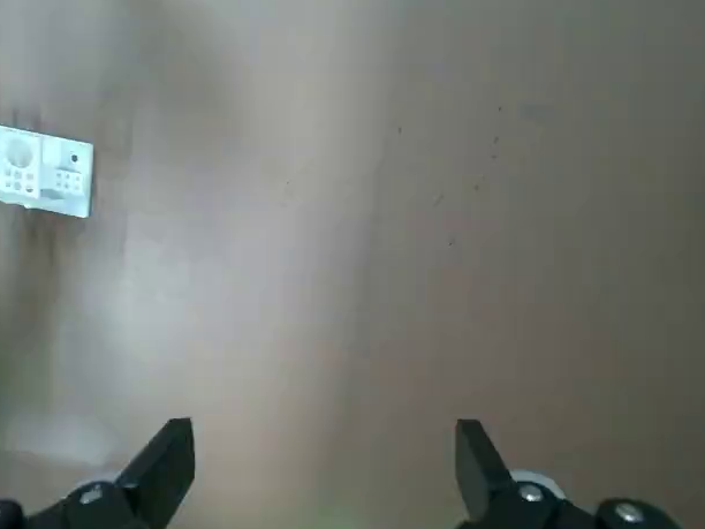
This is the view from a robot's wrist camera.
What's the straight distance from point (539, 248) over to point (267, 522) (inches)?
Roughly 22.2 inches.
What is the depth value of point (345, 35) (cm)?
Point (345, 35) sits about 54.3 centimeters away.
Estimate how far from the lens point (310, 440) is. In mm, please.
About 641 millimeters from the camera.
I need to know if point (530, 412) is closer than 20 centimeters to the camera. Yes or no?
no
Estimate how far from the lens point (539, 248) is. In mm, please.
Close to 567 millimeters.
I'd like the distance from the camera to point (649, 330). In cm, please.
57.4 centimeters.
